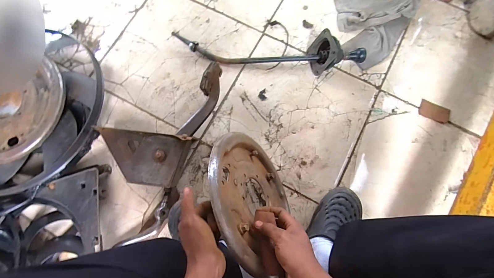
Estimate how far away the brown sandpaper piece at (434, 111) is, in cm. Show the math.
Edge pixels: (419, 106), (449, 118)
Physical size ≈ 9.7 cm
Size in the image = √((449 - 419)² + (118 - 106)²) = 32 px
Focal length ≈ 240 px
Depth = focal length × physical size / size in the image = 240 × 9.7 / 32 = 72.8 cm
